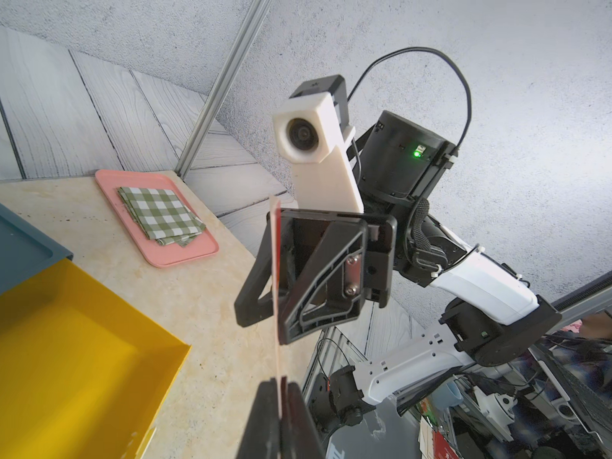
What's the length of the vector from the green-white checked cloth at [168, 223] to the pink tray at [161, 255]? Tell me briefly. Approximately 10.1 centimetres.
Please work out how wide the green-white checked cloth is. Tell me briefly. The green-white checked cloth: about 19.6 centimetres.
